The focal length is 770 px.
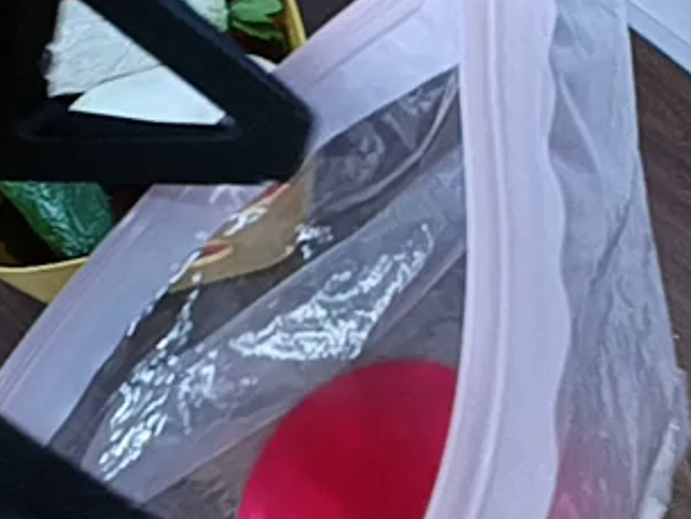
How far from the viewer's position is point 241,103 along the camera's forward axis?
0.443 feet

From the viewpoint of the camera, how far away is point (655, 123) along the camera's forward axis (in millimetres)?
502

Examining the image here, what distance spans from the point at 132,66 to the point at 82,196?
7.8cm

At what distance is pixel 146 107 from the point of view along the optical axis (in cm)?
38.4

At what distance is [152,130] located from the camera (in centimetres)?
14.8

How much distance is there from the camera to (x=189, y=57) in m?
0.132

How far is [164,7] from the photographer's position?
12.7cm

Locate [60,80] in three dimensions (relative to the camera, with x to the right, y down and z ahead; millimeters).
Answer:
(-152, -96, 385)

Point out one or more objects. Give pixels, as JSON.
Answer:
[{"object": "pinkish zipper", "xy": [526, 177]}]

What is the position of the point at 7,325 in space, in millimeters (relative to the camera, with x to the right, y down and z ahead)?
(-213, 43, 455)

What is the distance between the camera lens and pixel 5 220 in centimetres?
40.9

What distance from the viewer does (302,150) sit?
0.140 metres
